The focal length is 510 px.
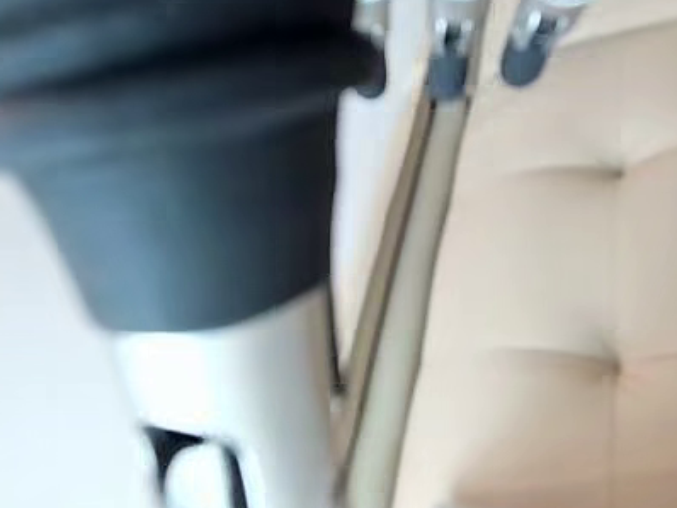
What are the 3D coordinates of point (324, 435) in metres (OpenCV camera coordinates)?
(-0.002, 0.029, 0.087)

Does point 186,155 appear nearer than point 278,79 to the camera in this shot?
No

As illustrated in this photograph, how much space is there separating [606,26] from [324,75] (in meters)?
0.683

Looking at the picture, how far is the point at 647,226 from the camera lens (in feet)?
1.495

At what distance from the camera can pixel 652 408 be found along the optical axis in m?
0.384

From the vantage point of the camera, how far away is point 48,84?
63mm

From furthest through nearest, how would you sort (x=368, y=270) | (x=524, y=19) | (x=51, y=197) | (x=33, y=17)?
(x=368, y=270) → (x=524, y=19) → (x=51, y=197) → (x=33, y=17)

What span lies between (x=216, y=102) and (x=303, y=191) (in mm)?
23

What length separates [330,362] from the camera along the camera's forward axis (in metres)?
0.090

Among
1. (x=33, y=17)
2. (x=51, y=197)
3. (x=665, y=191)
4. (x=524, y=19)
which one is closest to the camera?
(x=33, y=17)

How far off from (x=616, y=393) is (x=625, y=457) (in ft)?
0.158

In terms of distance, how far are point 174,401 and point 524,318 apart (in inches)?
17.49

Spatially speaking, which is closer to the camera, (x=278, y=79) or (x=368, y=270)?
(x=278, y=79)

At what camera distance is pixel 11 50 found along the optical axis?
61 mm

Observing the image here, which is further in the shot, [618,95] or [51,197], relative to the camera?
[618,95]

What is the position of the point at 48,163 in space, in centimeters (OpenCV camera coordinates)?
(-3.9, -1.2, 7.1)

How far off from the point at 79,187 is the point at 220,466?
0.047m

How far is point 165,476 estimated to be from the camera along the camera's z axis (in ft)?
0.311

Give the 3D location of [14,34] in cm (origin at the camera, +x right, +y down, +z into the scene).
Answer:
(-3.7, -2.5, 5.9)

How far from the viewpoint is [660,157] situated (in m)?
0.482

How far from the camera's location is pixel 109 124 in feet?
0.210

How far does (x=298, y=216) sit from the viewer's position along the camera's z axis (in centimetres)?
8.4
